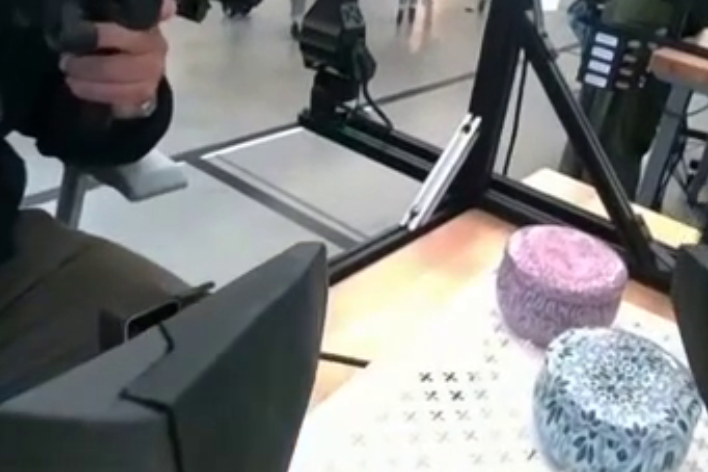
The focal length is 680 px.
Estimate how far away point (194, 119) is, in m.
2.97
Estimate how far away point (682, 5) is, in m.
1.97
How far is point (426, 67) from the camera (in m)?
4.10
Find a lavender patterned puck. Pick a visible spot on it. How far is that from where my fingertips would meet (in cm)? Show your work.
Where the fingertips would meet: at (511, 273), depth ≈ 10.9 cm
Lavender patterned puck: at (561, 279), depth ≈ 31.5 cm
Forward = object depth - fingertip depth = 31.5 - 10.9 = 20.6 cm
Right of the fingertips ≈ 4.3 cm
Down from the fingertips ≈ 3.8 cm
Total distance = sqrt(forward^2 + right^2 + down^2) = sqrt(20.6^2 + 4.3^2 + 3.8^2) = 21.4 cm
